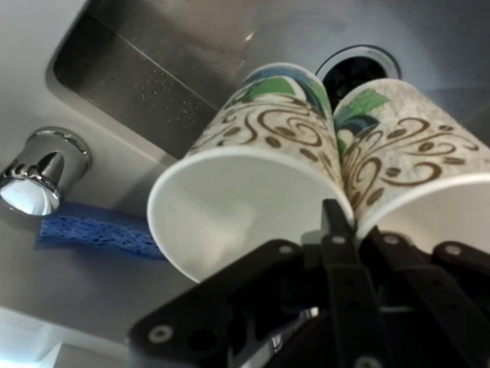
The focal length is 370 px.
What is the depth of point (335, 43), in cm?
44.6
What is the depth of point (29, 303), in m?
0.265
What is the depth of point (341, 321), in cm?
8.1
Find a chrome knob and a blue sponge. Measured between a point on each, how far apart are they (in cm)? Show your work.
Chrome knob: at (43, 171), depth: about 25.5 cm
Blue sponge: at (97, 232), depth: about 28.3 cm
Gap in the image plane: about 5.1 cm
Depth gap = 28.3 - 25.5 = 2.8 cm
Total distance = sqrt(gap in the image plane^2 + depth gap^2) = sqrt(5.1^2 + 2.8^2) = 5.8 cm
